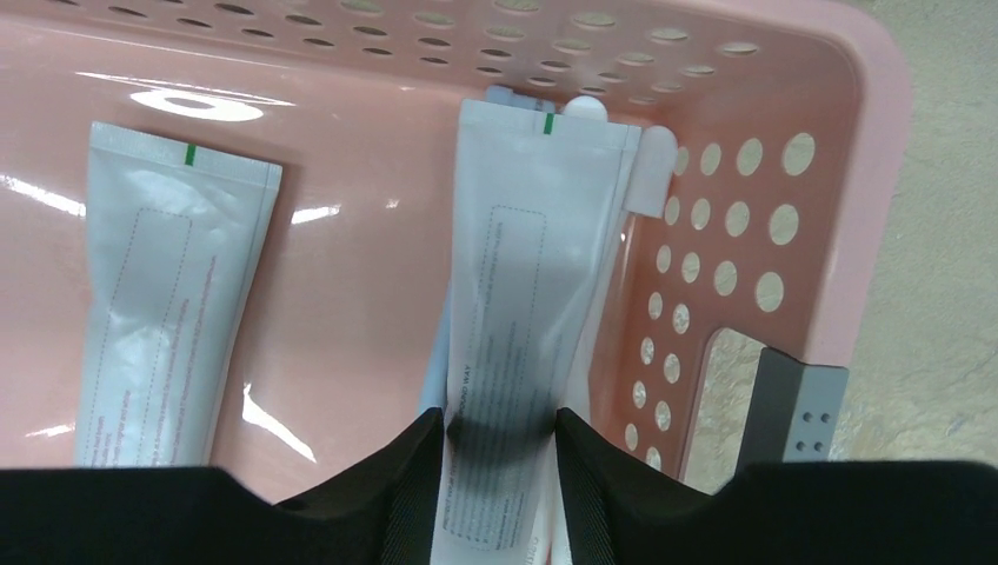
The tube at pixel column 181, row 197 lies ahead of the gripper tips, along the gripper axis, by 0.038 m.
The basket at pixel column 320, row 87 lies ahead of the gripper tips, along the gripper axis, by 0.069 m.
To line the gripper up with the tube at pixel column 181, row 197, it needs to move 0.088 m to the left.
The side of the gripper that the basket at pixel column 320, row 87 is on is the left.
